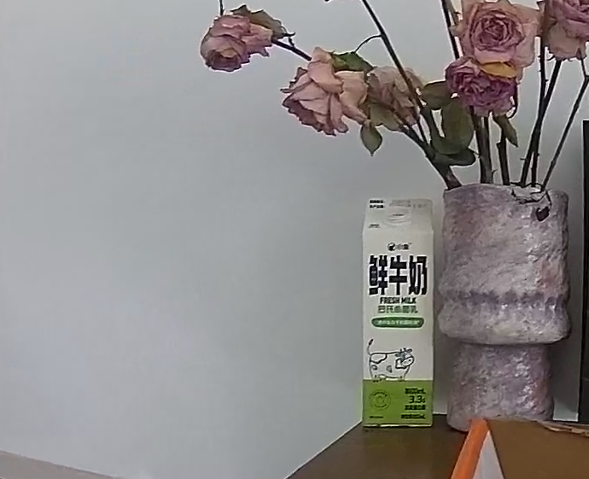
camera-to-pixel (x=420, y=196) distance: 721 mm
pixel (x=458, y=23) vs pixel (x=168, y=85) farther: Pixel (x=168, y=85)
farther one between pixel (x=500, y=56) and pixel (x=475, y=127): Pixel (x=475, y=127)
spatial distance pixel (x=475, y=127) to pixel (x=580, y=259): 177 mm
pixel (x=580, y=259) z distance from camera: 602 mm
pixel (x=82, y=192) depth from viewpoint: 933 mm
